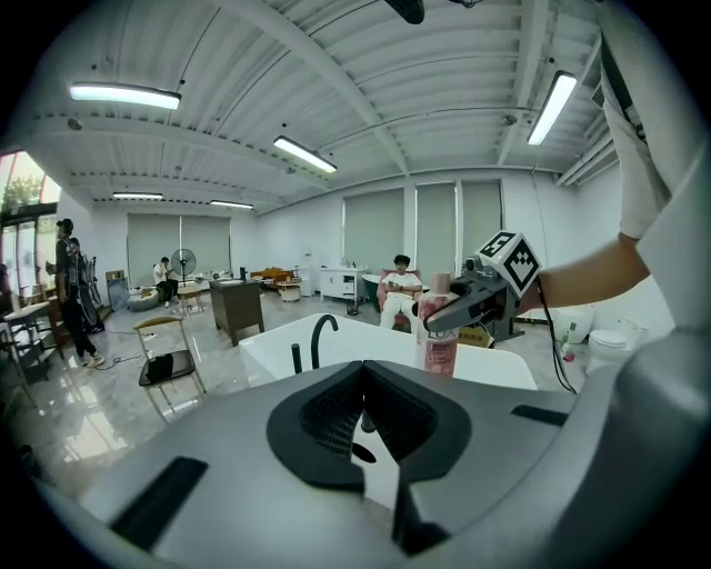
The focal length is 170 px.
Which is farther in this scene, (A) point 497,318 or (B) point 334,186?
(B) point 334,186

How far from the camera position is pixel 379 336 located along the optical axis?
1.088 metres

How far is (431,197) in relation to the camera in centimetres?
300.6

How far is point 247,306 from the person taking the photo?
6.159 ft

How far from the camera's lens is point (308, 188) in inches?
161.43

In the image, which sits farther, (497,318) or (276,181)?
(276,181)

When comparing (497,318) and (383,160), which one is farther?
(383,160)

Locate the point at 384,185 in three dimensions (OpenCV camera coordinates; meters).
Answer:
(0.618, -2.150, 3.351)

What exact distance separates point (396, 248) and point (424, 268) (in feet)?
2.451

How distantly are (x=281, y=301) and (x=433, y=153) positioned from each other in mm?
4417

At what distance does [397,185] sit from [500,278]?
3733 millimetres

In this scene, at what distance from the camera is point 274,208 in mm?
5077

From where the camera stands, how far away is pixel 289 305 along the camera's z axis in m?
3.576

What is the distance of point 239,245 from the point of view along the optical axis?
5026 mm

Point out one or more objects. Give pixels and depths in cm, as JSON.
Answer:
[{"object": "bottle", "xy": [441, 337], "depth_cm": 23.9}, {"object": "tub", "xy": [489, 368], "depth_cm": 65.0}]

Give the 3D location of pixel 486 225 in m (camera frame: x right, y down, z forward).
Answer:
(2.426, -1.083, 2.595)

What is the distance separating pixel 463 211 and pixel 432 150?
126.5 centimetres

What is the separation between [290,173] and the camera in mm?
2466
